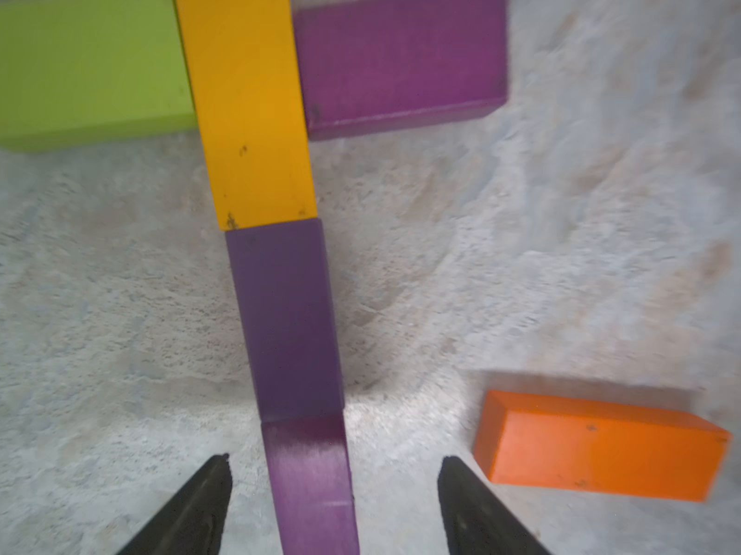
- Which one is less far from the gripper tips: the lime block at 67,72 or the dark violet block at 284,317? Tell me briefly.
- Looks like the dark violet block.
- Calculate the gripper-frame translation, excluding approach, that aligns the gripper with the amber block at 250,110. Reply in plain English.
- 23 millimetres to the left and 91 millimetres up in the end effector's frame.
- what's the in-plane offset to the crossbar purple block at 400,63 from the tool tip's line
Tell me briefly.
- Just 17 millimetres to the right and 102 millimetres up.
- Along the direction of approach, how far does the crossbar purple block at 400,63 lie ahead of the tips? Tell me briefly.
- Roughly 39 millimetres.
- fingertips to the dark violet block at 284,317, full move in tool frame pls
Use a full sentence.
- It's 16 millimetres to the left, 38 millimetres up and 20 millimetres forward.
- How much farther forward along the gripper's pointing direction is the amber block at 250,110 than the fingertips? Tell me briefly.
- About 34 millimetres along the axis.
